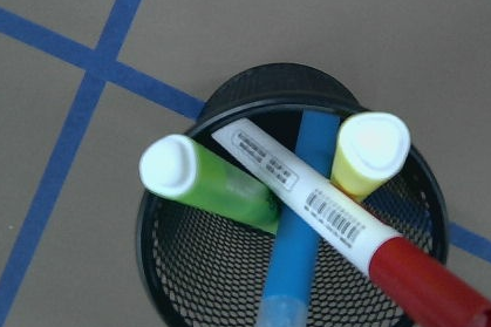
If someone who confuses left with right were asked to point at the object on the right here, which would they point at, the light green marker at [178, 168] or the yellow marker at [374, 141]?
the light green marker
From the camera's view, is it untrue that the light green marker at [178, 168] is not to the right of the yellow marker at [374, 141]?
no
